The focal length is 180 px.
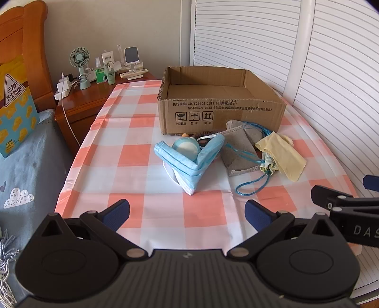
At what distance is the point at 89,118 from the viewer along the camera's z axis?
0.610 m

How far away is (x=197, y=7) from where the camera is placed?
0.744 m

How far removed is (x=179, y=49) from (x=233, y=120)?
3.064 ft

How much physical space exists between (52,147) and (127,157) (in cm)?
42.9

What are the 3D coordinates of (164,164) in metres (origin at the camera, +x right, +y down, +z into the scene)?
(-0.038, 0.010, 0.285)

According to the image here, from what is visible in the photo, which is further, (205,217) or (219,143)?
(219,143)

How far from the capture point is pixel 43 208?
0.342m

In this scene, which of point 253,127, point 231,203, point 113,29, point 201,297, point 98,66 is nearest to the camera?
point 201,297

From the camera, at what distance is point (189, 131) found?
0.333m

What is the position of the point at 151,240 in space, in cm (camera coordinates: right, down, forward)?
(-4.3, 9.9, 19.4)

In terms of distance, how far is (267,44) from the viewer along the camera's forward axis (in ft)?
1.691

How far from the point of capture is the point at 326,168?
0.907 ft

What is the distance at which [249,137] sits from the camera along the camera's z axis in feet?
0.993

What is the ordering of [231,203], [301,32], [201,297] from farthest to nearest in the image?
[301,32] > [231,203] > [201,297]

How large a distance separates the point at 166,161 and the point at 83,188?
14.3 centimetres

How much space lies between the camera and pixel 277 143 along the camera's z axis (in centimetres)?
28.7

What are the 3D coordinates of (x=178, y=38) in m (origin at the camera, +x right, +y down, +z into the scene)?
(-0.056, -0.752, 0.931)

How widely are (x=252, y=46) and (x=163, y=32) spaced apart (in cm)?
58.0

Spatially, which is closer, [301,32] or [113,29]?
[301,32]

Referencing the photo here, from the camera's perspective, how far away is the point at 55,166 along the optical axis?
48.9cm

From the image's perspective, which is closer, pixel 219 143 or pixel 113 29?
pixel 219 143

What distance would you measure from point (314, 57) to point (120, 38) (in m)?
0.938

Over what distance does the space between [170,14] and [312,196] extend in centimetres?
112.9
